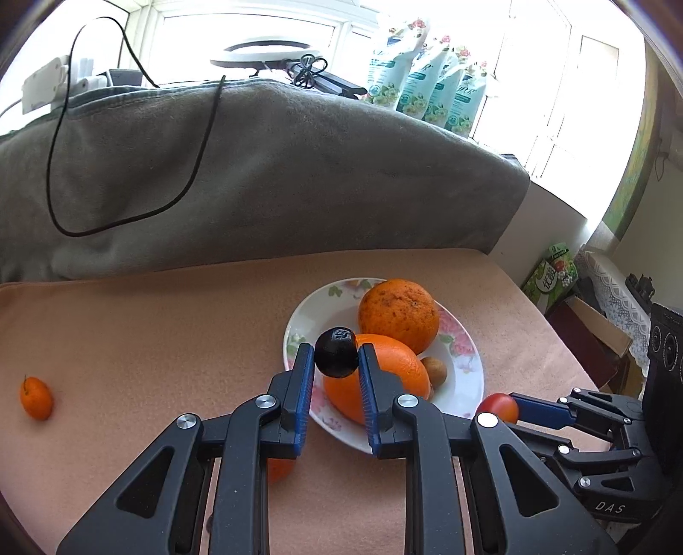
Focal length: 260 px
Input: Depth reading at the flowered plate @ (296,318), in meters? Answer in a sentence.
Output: From the viewpoint of this photo, the flowered plate @ (296,318) is 0.213 m away.
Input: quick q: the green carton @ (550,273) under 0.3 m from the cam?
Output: No.
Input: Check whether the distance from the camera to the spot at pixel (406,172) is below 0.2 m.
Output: No.
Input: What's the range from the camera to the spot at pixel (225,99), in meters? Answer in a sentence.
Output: The spot at pixel (225,99) has a depth from the camera of 0.162 m.
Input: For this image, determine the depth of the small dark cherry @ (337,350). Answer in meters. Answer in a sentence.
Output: Relative to the camera, the small dark cherry @ (337,350) sits at a depth of 0.115 m.
